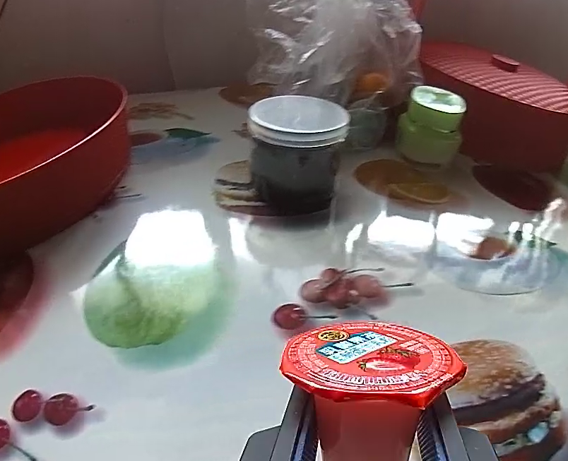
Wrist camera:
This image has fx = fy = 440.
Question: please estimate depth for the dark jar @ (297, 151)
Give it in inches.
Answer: 11.4 in.

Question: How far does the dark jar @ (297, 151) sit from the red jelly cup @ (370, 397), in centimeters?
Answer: 22.0 cm.

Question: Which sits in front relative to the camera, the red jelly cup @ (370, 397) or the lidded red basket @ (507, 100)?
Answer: The red jelly cup.

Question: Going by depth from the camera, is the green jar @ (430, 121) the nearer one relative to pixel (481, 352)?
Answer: No.

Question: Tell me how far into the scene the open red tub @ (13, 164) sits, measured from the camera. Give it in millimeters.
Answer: 358 mm.

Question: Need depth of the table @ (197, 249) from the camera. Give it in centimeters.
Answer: 27.2 cm.

